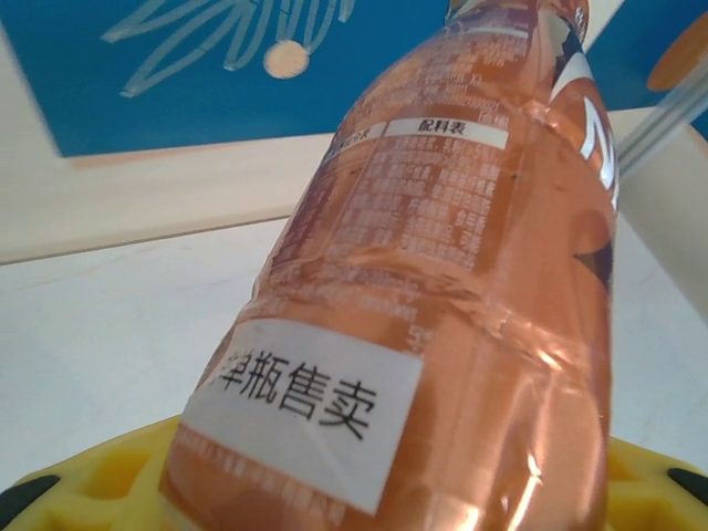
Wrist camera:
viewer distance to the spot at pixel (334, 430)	5.2 cm
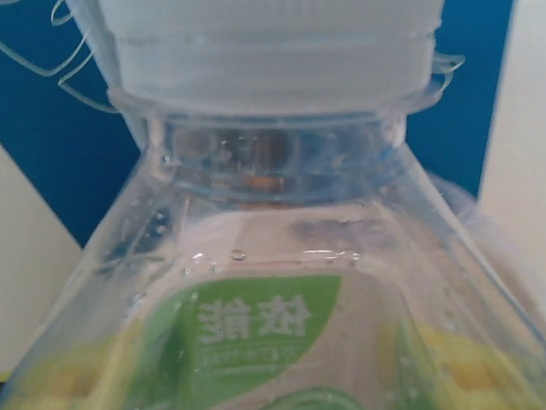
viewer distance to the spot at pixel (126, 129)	34.3 cm
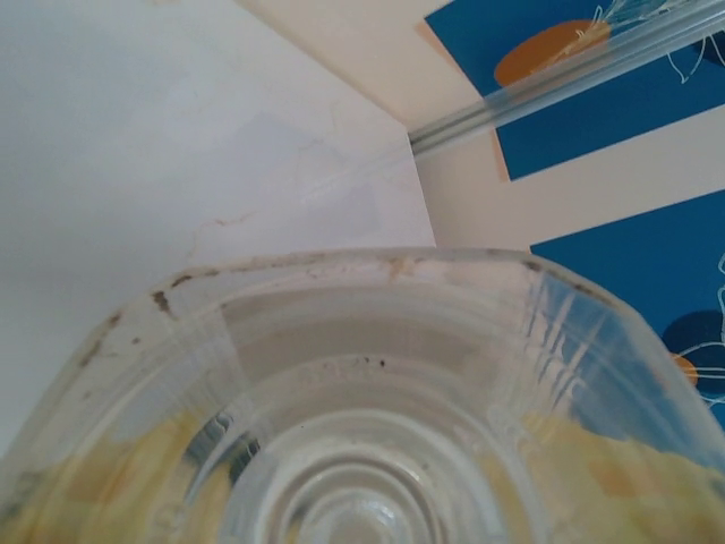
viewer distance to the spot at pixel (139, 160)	27.9 cm
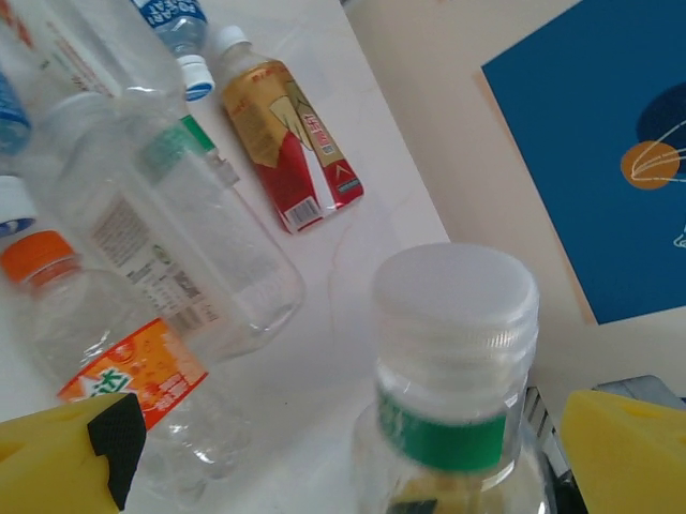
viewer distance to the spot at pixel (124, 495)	8.8 cm
